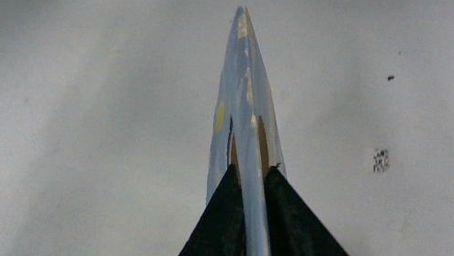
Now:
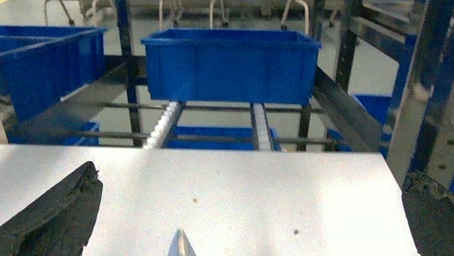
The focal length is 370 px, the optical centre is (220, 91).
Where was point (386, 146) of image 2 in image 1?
out of view
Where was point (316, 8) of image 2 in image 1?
out of view
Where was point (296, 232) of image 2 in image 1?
[390, 78]
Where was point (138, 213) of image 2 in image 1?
[168, 41]
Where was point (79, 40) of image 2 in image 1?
out of view
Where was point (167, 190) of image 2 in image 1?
[209, 15]
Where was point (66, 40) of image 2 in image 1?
out of view
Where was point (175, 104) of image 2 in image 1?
out of view
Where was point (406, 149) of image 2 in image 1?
out of view
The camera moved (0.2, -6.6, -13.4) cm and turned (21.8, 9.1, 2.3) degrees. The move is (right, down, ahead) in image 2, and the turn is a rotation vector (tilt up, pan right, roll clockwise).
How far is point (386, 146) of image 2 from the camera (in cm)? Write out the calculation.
In image 1: out of view, so can't triangulate
Depth by eye ≈ 56.8 cm
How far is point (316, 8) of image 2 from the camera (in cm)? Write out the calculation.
In image 1: out of view, so can't triangulate
Depth by eye ≈ 113.7 cm
